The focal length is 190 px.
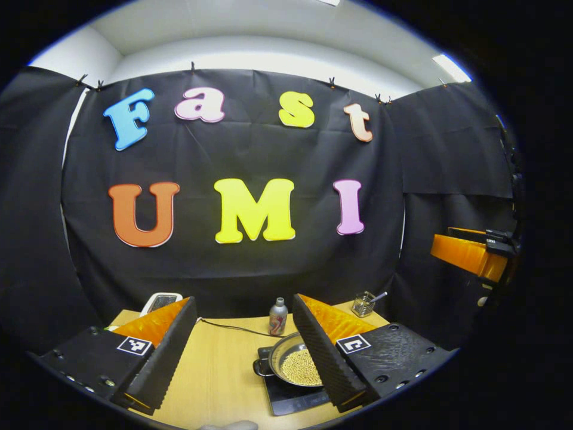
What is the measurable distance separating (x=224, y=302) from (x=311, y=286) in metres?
0.402

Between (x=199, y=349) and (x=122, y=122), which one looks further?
(x=122, y=122)

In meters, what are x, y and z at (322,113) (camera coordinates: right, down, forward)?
(0.217, -0.607, 0.878)

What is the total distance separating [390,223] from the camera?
3.002 feet

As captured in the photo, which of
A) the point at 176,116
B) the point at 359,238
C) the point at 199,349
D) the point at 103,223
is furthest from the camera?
the point at 359,238

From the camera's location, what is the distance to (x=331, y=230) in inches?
33.88

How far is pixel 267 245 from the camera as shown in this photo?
75.5 cm

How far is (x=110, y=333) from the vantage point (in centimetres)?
4.6

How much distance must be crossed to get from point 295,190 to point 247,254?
1.186 feet

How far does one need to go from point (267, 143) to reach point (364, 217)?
1.978ft

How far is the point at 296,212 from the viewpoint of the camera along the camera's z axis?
2.645 ft

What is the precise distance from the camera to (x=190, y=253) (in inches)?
25.38

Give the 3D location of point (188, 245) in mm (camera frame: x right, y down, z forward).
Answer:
(-365, 131, 644)

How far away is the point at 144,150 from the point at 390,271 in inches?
53.46

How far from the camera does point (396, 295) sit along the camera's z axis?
0.827 m

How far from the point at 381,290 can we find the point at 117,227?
1316 mm

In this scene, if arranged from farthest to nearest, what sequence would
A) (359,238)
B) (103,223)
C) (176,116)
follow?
(359,238)
(176,116)
(103,223)

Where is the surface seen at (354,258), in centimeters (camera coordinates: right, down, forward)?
(34.2, 23.8, 88.4)

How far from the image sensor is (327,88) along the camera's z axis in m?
0.903

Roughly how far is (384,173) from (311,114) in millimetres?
512

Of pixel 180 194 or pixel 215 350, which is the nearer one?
pixel 215 350

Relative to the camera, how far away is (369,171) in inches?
34.96
